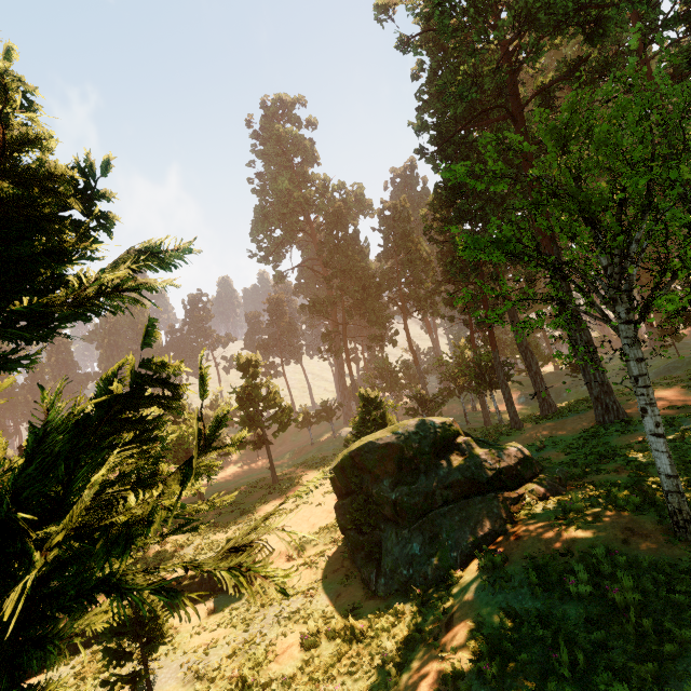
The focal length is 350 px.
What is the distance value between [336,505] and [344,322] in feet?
111

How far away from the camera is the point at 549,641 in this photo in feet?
21.7

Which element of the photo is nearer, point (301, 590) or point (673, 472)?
point (673, 472)

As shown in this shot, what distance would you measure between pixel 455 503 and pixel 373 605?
4.08 metres

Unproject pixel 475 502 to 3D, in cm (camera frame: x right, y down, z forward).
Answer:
(419, 506, 1112)

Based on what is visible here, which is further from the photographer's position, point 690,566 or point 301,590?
point 301,590

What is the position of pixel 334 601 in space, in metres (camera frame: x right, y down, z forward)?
(-0.39, 8.81, 11.87)

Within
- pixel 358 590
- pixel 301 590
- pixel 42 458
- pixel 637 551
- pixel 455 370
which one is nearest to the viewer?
pixel 42 458

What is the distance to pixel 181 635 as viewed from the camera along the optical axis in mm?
12375

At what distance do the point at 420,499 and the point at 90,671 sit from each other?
1237 centimetres

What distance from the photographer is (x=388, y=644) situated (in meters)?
8.71

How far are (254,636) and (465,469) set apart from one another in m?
8.78

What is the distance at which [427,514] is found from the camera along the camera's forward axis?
37.6 feet

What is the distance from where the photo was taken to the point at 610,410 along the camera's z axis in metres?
19.7

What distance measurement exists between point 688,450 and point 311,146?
5862 centimetres

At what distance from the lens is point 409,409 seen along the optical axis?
109ft

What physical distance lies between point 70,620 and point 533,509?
12.6 m

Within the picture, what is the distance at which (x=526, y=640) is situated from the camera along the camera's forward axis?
6.86 m

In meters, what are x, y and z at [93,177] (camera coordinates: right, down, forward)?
(-2.43, -1.62, 3.33)

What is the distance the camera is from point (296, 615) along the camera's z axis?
11617 mm

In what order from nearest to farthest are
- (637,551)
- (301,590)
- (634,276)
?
(637,551), (634,276), (301,590)

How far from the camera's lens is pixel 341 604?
1159 centimetres

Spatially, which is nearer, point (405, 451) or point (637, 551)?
point (637, 551)
